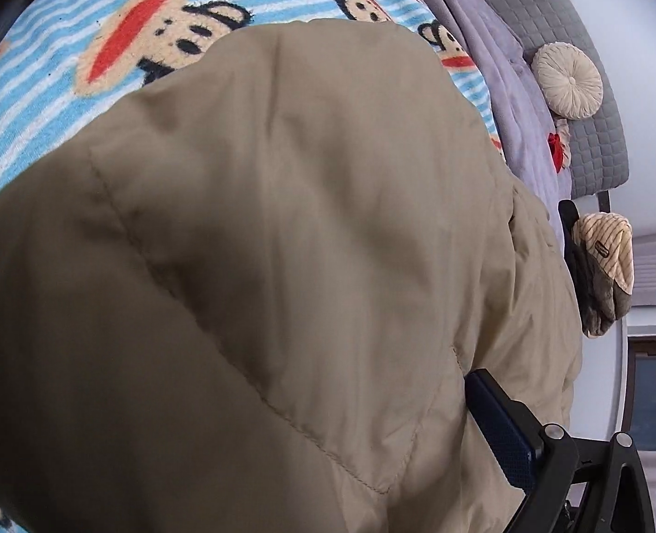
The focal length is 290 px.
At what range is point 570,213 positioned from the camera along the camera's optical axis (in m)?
0.627

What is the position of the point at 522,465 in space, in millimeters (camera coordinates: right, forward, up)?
(56, 53, -57)

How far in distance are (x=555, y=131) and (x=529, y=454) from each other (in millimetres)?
1399

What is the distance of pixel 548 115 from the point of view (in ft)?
2.608

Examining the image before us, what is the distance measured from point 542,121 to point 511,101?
642 millimetres

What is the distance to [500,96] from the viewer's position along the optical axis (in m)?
0.317

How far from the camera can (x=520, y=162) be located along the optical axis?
1.110 ft

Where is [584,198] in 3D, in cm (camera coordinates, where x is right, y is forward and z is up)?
(146.5, 111.9, 44.2)

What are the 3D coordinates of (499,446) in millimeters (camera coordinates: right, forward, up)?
(57, 68, -59)

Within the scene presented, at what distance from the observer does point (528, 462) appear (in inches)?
2.00

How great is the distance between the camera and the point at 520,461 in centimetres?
5.5

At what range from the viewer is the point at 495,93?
1.031ft

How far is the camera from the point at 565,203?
65.2 cm

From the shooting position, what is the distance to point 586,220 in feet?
1.795
